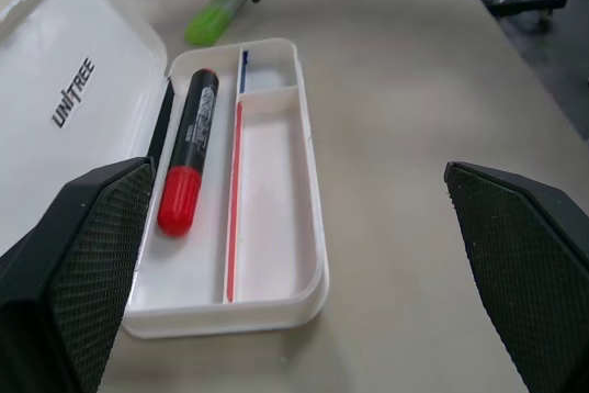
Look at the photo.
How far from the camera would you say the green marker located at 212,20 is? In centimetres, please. 31.2 cm
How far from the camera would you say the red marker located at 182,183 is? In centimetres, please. 18.8 cm
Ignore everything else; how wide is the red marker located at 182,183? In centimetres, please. 1.5 cm
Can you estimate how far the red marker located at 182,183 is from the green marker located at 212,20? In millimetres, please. 165 mm
